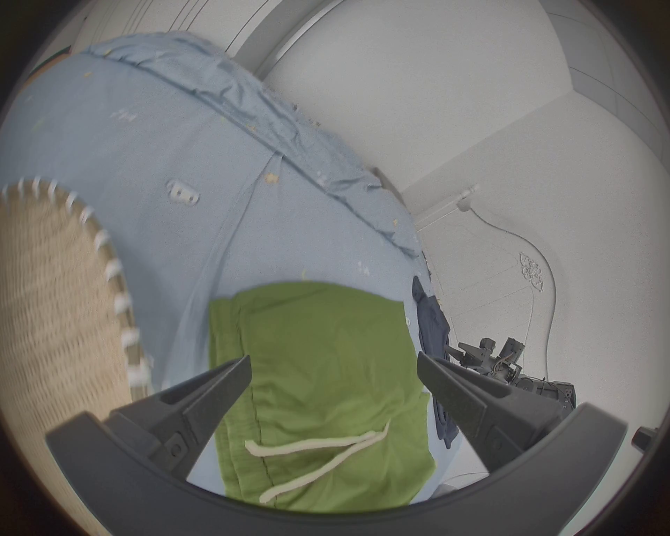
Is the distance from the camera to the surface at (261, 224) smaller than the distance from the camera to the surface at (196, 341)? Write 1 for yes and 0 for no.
0

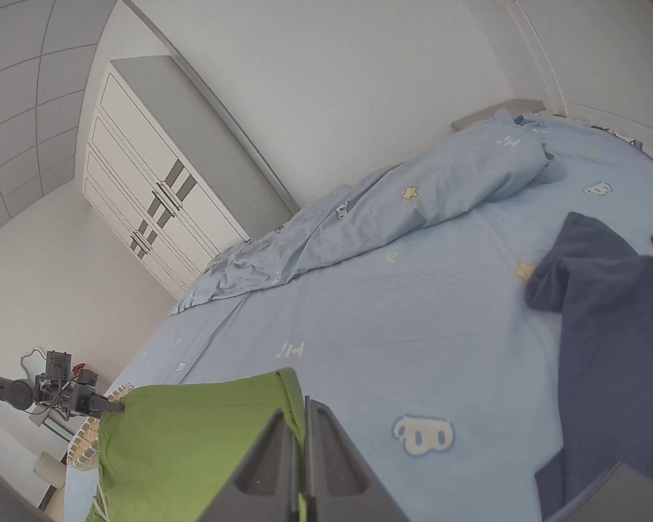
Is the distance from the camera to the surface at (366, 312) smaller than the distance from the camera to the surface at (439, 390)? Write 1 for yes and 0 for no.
0

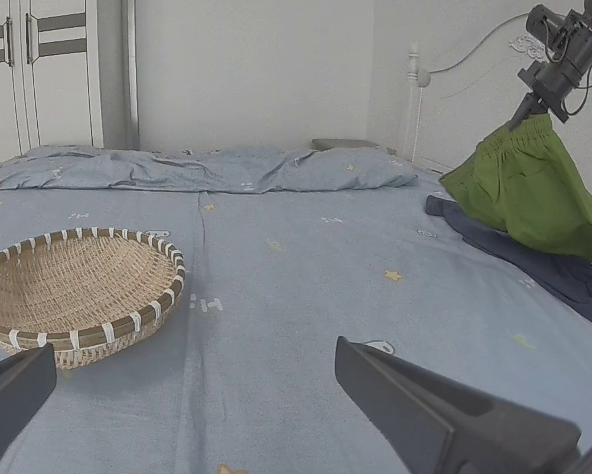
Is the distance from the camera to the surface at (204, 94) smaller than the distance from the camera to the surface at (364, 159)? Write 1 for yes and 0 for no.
0

